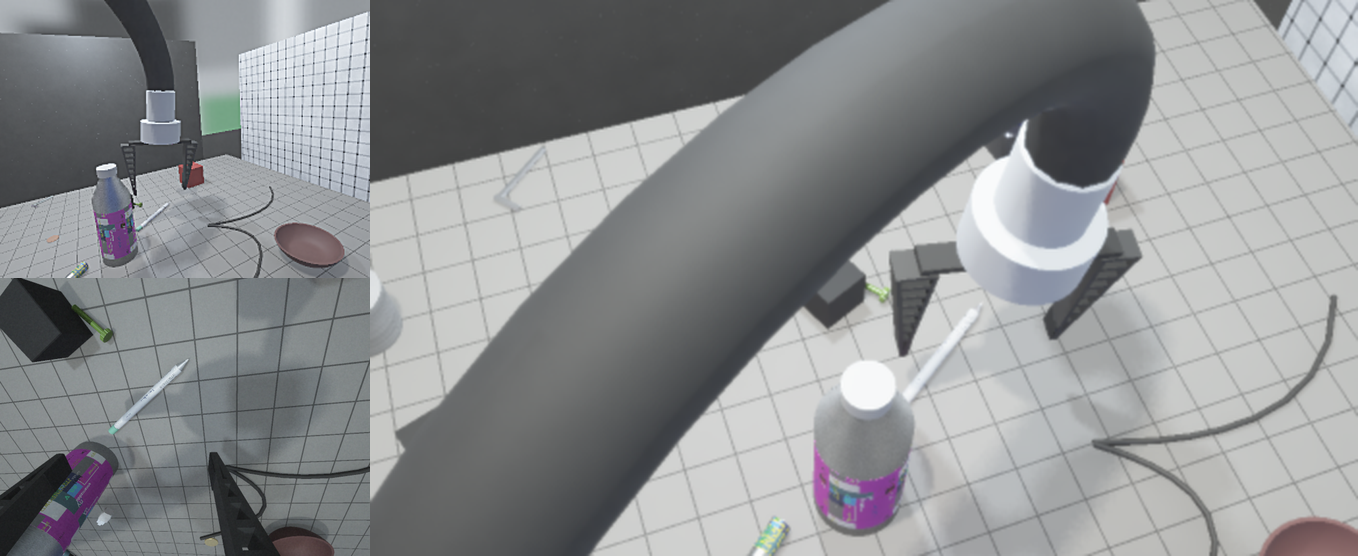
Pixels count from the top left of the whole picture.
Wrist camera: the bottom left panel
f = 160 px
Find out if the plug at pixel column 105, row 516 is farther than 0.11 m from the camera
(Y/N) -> Y
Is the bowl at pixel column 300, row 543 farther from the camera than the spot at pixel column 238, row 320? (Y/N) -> Y
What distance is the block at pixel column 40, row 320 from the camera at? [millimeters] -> Maybe 106 mm.
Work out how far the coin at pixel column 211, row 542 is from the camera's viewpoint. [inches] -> Its depth is about 10.5 in.
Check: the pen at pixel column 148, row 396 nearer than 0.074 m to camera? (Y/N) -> N
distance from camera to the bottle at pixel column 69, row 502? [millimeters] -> About 136 mm.
